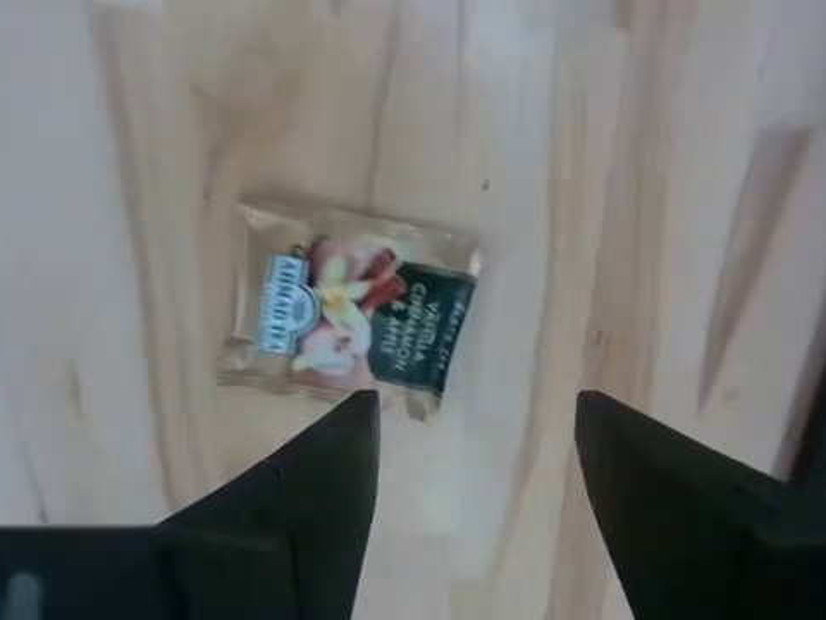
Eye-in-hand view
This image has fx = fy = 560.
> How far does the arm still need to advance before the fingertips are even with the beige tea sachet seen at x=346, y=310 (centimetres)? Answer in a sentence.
The approach-axis offset between the TCP and the beige tea sachet seen at x=346, y=310 is 7.1 cm.
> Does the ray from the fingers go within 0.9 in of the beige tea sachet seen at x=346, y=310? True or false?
False.
